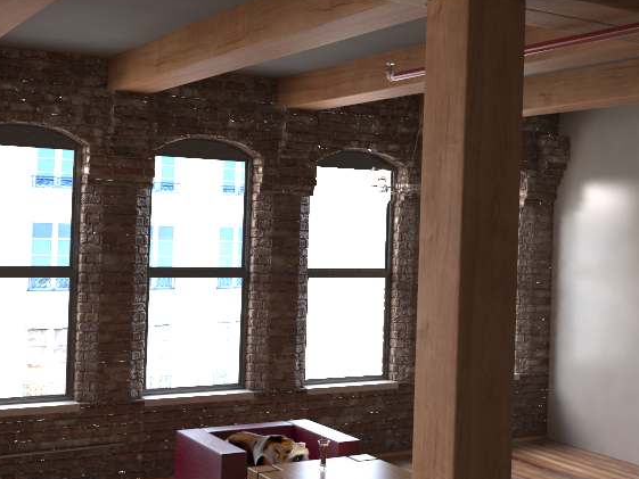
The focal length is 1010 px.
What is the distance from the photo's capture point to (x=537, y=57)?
18.8 feet

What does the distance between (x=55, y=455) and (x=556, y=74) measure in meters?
4.86

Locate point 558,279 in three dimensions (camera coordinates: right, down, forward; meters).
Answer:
(2.46, 0.41, 10.22)

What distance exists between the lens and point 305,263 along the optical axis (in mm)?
9028

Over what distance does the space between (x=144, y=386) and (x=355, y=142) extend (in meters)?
2.80

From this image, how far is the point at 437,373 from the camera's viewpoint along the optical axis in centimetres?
400

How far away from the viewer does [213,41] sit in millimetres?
6153

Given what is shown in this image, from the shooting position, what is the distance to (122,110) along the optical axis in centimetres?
793

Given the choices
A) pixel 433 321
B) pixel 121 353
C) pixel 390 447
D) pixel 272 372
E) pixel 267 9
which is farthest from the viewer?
pixel 390 447

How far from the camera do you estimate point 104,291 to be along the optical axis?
813 cm

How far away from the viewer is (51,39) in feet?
23.9

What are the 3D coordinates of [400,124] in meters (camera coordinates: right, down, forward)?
(0.75, -1.07, 9.33)

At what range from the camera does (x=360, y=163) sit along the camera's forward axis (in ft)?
30.8

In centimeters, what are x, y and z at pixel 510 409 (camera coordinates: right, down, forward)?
(77, 68, 402)

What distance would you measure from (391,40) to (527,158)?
12.4ft

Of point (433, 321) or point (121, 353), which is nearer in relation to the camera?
point (433, 321)

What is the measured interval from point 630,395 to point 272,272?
11.7 feet

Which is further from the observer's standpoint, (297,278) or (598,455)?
(598,455)

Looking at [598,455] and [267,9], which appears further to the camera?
[598,455]

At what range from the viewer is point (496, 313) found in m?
3.97

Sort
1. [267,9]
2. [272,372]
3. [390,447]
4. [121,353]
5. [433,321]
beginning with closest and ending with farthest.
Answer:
1. [433,321]
2. [267,9]
3. [121,353]
4. [272,372]
5. [390,447]

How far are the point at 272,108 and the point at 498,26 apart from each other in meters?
4.92

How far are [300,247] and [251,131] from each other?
43.9 inches
